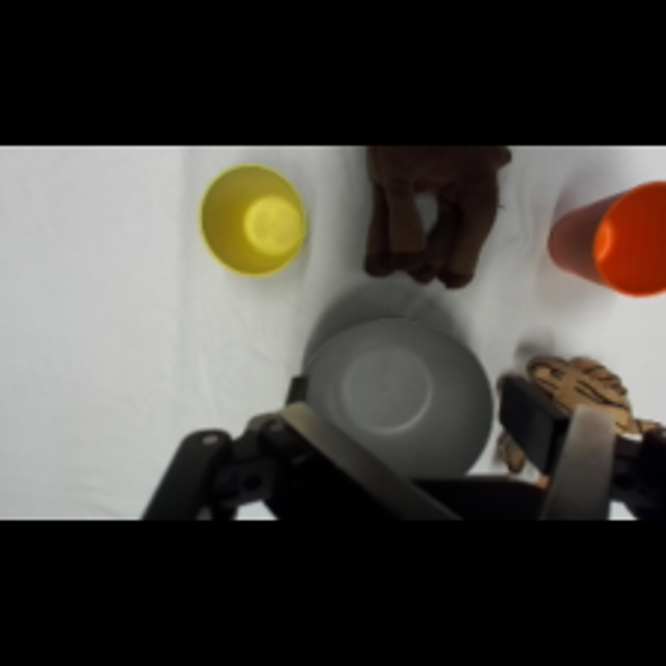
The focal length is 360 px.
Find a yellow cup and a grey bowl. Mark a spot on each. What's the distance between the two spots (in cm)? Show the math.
Yellow cup: pixel (254, 218), depth ≈ 33.6 cm
Grey bowl: pixel (399, 390), depth ≈ 36.8 cm
Gap across the image ≈ 21.8 cm
Depth gap = 36.8 − 33.6 = 3.2 cm
Total distance = √(gap across the image² + depth gap²) = √(21.8² + 3.2²) = 22.0 cm
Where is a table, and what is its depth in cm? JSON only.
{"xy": [105, 328], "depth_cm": 36.5}
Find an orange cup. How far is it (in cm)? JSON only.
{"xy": [613, 239], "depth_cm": 32.6}
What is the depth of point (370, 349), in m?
0.358
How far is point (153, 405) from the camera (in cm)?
38.3
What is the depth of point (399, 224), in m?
0.291
